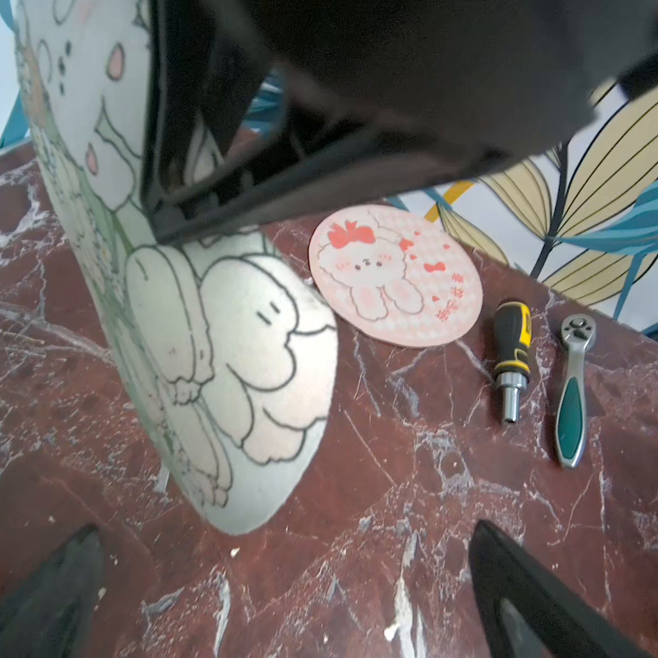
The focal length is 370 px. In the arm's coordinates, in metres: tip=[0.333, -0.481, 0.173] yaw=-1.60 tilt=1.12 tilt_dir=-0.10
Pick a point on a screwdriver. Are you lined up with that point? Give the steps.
Screwdriver: at (511, 373)
Going straight down, the gripper lands at: (244, 584)
Error right in the image ≈ 0.208 m
Error up in the image ≈ 0.137 m
Image right, in the arm's axes = (cos(yaw), sin(yaw)) = (cos(-1.60), sin(-1.60)) = (-0.029, -1.000)
Image up, in the arm's axes = (-sin(yaw), cos(yaw)) = (1.000, -0.029)
Move = error right * image right + error up * image up = 0.208 * (-0.029, -1.000) + 0.137 * (1.000, -0.029) = (0.131, -0.212) m
New position = tip + move = (0.333, -0.481) + (0.131, -0.212) = (0.464, -0.693) m
Distance to move = sqrt(0.131^2 + (-0.212)^2) = 0.249 m
Lined up (within 0.02 m)? 0.249 >= 0.02, so no
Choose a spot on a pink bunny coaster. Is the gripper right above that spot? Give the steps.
Pink bunny coaster: at (393, 272)
Going straight down, the gripper lands at: (244, 584)
Error right in the image ≈ 0.134 m
Error up in the image ≈ 0.249 m
Image right, in the arm's axes = (cos(yaw), sin(yaw)) = (cos(-1.60), sin(-1.60)) = (-0.029, -1.000)
Image up, in the arm's axes = (-sin(yaw), cos(yaw)) = (1.000, -0.029)
Move = error right * image right + error up * image up = 0.134 * (-0.029, -1.000) + 0.249 * (1.000, -0.029) = (0.245, -0.141) m
New position = tip + move = (0.333, -0.481) + (0.245, -0.141) = (0.578, -0.622) m
Distance to move = sqrt(0.245^2 + (-0.141)^2) = 0.283 m
Lined up (within 0.02 m)? 0.283 >= 0.02, so no
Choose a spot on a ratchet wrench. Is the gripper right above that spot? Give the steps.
Ratchet wrench: at (580, 327)
Going straight down, the gripper lands at: (244, 584)
Error right in the image ≈ 0.300 m
Error up in the image ≈ 0.191 m
Image right, in the arm's axes = (cos(yaw), sin(yaw)) = (cos(-1.60), sin(-1.60)) = (-0.029, -1.000)
Image up, in the arm's axes = (-sin(yaw), cos(yaw)) = (1.000, -0.029)
Move = error right * image right + error up * image up = 0.300 * (-0.029, -1.000) + 0.191 * (1.000, -0.029) = (0.182, -0.306) m
New position = tip + move = (0.333, -0.481) + (0.182, -0.306) = (0.515, -0.787) m
Distance to move = sqrt(0.182^2 + (-0.306)^2) = 0.356 m
Lined up (within 0.02 m)? 0.356 >= 0.02, so no
